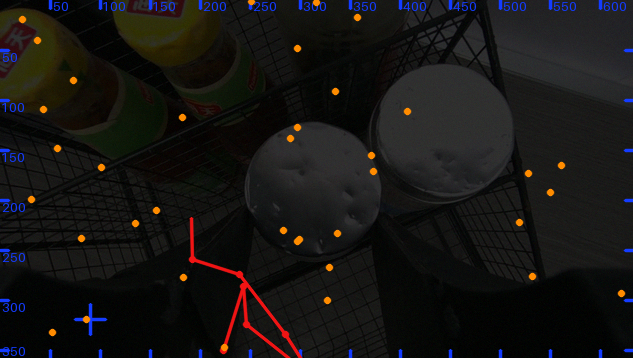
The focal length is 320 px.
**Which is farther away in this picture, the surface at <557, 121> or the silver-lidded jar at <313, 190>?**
The surface at <557, 121>, I'd say.

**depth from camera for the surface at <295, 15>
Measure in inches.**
About 5.1 inches from the camera.

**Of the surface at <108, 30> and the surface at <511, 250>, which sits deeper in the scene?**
The surface at <511, 250>, I'd say.

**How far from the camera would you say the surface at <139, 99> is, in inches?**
I'd estimate 5.7 inches.

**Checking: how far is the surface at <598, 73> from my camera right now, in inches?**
It's roughly 12.5 inches from the lens.

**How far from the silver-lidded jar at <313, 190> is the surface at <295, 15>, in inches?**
About 2.8 inches, straight-line.

